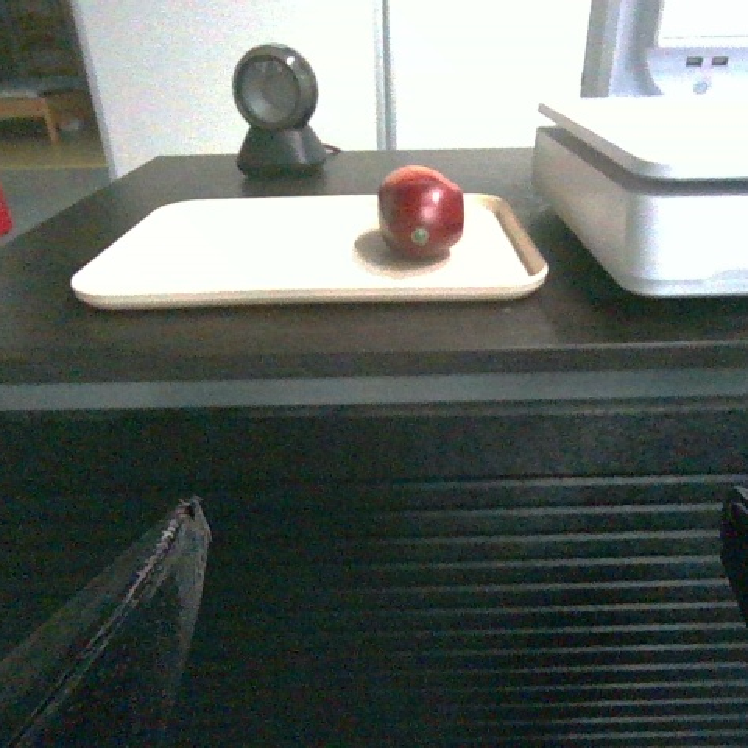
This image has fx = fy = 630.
To grasp the stand @ (278, 109), the gripper must open about 8.1 centimeters.
